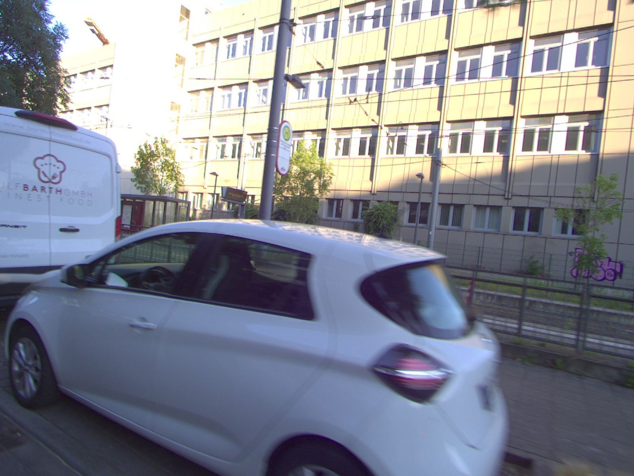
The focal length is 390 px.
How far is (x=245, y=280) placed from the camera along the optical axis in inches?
97.6

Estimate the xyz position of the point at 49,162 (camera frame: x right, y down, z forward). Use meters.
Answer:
(-3.15, -0.86, 4.59)

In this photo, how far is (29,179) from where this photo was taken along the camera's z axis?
441cm

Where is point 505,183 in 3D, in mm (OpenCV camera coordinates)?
(11529, -3226, 24124)

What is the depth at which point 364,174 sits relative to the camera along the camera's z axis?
95.6 ft

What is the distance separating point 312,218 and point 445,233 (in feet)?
31.1

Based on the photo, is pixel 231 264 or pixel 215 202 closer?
pixel 231 264

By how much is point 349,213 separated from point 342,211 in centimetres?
58

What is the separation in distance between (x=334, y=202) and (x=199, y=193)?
15380mm

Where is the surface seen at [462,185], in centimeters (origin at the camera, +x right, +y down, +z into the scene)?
(935, -323, 2532)

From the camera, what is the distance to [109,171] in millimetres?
5282

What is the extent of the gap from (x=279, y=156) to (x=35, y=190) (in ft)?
16.8

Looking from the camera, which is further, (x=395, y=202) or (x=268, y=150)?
(x=395, y=202)

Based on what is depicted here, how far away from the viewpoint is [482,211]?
25.1 m

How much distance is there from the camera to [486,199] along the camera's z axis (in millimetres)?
24591

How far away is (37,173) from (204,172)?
35.0 m

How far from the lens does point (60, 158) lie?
4.70 metres

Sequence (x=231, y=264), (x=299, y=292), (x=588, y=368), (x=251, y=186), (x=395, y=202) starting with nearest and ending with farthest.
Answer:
(x=231, y=264) < (x=299, y=292) < (x=588, y=368) < (x=395, y=202) < (x=251, y=186)

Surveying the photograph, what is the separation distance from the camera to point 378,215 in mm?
24956

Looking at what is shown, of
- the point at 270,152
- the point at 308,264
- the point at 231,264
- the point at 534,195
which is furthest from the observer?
the point at 534,195

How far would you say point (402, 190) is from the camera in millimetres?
27416

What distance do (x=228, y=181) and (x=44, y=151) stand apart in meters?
32.2

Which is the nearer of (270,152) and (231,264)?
(231,264)
